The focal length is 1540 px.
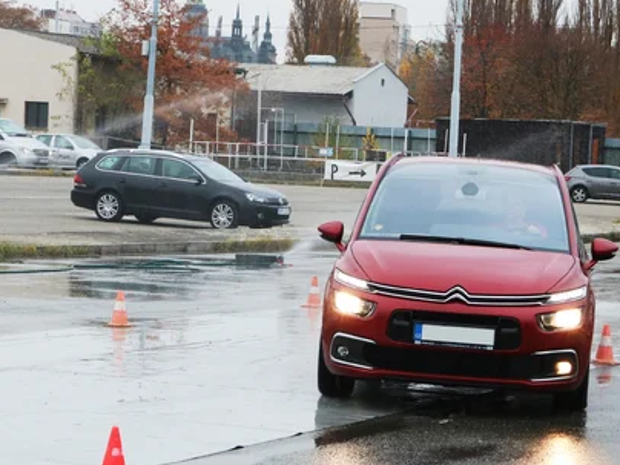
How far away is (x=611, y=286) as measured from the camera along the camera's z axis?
2086cm

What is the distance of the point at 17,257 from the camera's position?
22106 millimetres

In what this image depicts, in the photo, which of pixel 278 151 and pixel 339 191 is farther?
pixel 278 151

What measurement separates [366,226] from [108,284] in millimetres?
8369

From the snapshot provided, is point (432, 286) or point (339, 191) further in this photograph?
point (339, 191)

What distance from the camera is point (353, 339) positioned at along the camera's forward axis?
9594 millimetres

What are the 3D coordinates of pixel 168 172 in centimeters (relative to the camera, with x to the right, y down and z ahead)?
(-280, -118, 3056)

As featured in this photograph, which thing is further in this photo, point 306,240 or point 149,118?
point 149,118

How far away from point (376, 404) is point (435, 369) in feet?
2.73

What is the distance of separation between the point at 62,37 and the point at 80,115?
6001mm

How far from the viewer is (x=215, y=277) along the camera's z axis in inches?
798

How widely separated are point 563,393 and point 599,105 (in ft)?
231

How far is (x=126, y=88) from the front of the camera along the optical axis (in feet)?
227

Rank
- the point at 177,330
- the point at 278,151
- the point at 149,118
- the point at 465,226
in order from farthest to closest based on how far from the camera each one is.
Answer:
the point at 278,151 > the point at 149,118 > the point at 177,330 > the point at 465,226

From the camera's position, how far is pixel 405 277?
376 inches

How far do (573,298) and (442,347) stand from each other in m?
0.93

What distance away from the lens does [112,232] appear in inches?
1078

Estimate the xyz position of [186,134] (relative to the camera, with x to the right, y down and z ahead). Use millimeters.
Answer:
(-5568, -4434, 69716)

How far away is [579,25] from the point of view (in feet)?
245

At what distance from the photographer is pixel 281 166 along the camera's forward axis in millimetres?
61620

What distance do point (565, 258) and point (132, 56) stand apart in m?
59.7

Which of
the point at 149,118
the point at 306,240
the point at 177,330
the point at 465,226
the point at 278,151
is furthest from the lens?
the point at 278,151

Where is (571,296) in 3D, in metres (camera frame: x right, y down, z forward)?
(1.64, 0.41, 9.60)
